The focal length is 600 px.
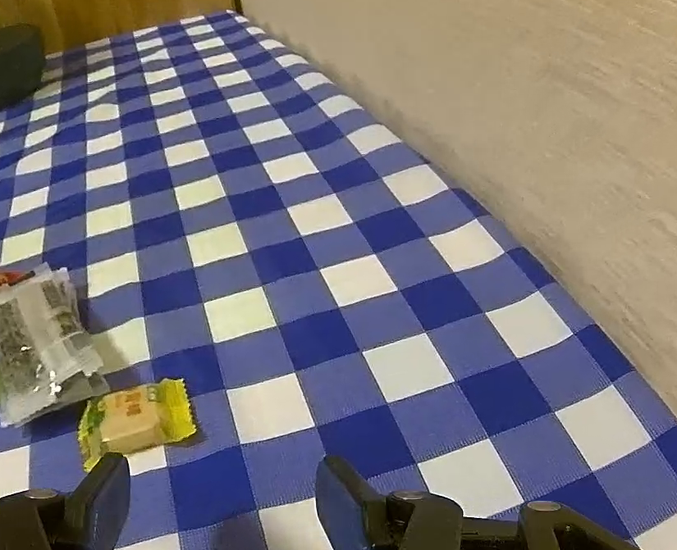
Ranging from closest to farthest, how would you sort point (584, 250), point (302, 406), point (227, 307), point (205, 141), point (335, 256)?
point (302, 406) → point (584, 250) → point (227, 307) → point (335, 256) → point (205, 141)

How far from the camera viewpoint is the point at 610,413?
0.21m

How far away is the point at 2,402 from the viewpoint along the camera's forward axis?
0.706ft

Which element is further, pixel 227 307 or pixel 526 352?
pixel 227 307

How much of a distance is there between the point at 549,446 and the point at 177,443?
0.13 meters

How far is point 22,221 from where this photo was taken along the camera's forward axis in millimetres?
346

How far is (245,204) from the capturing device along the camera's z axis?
0.33 meters

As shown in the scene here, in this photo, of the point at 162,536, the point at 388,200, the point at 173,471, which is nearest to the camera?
the point at 162,536

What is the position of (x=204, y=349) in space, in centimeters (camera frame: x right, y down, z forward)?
(-5.5, 3.1, 24.9)

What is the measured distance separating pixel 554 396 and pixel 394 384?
0.201 feet

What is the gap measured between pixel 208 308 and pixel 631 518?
7.61 inches

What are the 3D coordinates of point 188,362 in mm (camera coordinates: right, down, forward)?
(-61, 36, 243)

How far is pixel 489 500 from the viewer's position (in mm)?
185

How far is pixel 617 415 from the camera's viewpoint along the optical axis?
0.671 feet

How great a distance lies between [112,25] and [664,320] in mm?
631

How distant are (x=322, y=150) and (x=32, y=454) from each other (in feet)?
0.79

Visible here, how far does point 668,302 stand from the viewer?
20.2 centimetres

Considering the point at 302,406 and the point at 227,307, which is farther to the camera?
the point at 227,307

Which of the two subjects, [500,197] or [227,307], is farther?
[500,197]

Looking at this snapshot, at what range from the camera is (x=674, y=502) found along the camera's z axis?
0.574 ft

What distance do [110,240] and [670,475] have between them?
0.29 metres

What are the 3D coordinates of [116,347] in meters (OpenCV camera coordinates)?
(-0.096, 0.031, 0.253)

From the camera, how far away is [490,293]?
261 mm
